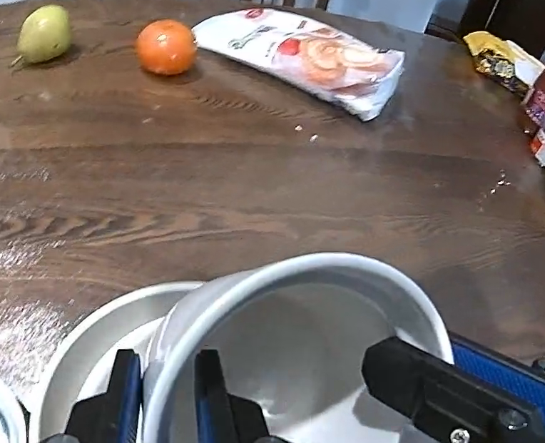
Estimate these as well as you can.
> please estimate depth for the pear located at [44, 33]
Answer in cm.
36.1
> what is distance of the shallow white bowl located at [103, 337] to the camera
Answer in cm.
18.0
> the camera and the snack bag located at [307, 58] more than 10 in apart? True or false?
True
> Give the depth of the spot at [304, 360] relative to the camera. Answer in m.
0.141
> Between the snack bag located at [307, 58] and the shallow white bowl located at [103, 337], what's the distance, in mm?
342
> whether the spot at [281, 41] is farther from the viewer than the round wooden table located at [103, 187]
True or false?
True
